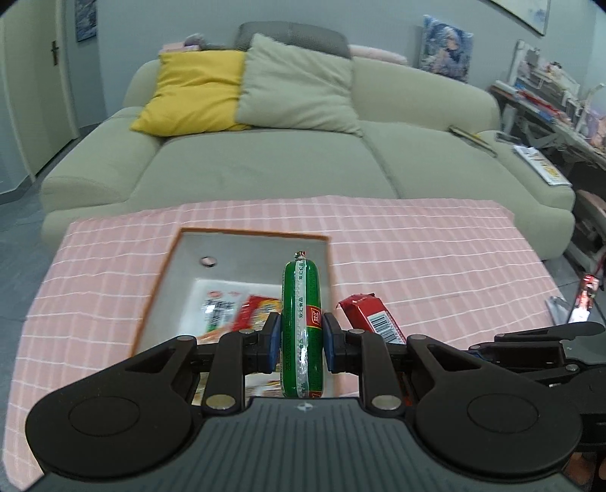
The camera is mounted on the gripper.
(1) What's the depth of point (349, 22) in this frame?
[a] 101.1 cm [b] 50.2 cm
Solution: a
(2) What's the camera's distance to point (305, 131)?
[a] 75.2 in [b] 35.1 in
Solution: b
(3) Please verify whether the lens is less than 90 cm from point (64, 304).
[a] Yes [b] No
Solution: a
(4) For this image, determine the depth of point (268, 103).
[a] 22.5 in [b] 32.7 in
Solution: b
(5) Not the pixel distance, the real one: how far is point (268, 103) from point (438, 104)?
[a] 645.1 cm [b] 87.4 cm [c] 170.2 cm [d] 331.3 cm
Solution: b
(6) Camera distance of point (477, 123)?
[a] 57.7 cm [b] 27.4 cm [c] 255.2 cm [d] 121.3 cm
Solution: d
